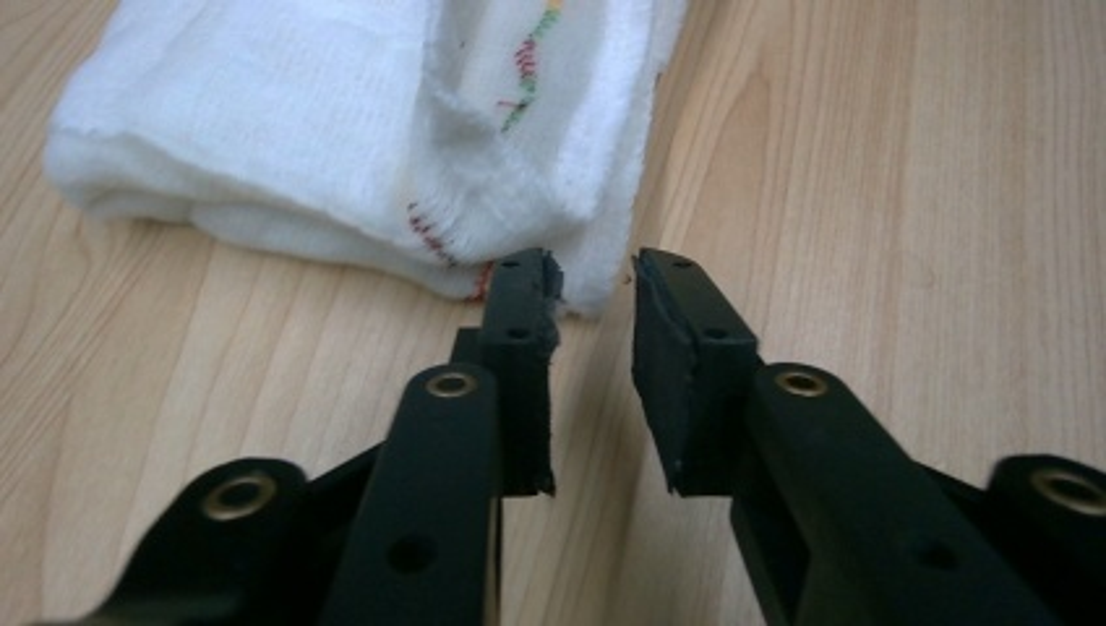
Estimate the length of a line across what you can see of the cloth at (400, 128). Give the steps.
Real size ≈ 12.7 cm
Endpoints: (65, 89), (643, 157)
Apparent size = √((643 − 65)² + (157 − 89)²) = 582 px
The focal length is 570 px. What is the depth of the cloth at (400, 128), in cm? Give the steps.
Distance = focal length × real size ÷ apparent size = 570 × 12.7 ÷ 582 = 12.4 cm
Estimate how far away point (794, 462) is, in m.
0.063
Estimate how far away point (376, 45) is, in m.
0.127
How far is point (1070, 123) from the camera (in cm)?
14.1
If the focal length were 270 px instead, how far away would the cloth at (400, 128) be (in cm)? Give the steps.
Distance = focal length × real size ÷ apparent size = 270 × 12.7 ÷ 582 = 5.9 cm
